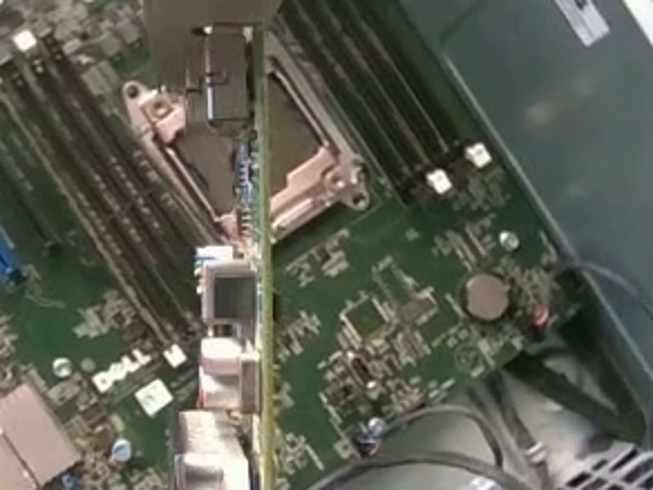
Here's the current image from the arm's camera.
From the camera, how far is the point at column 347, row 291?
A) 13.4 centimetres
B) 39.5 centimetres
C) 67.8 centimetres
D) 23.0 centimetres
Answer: B
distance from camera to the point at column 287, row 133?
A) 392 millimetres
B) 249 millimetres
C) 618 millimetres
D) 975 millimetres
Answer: A
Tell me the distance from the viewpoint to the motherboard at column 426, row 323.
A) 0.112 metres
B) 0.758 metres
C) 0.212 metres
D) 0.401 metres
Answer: D
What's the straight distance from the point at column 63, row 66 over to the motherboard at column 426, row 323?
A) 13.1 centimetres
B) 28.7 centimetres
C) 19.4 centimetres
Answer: C
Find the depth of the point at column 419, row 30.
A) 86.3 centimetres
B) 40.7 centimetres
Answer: B
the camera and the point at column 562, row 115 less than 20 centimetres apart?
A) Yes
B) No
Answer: B
